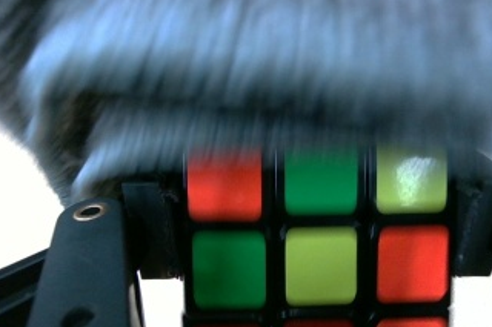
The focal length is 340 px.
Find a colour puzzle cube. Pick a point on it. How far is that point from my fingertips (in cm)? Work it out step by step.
Where the fingertips would meet: at (312, 159), depth ≈ 11.2 cm
Colour puzzle cube: at (319, 238), depth ≈ 7.6 cm
Ahead = object depth - fingertip depth = 7.6 - 11.2 = -3.6 cm
Right of the fingertips ≈ -0.2 cm
Down from the fingertips ≈ 1.7 cm
Straight-line distance = √(ahead² + right² + down²) = √((-3.6)² + (-0.2)² + 1.7²) = 4.0 cm
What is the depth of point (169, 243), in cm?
7.5
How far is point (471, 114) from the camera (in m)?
0.068
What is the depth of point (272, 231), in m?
0.076
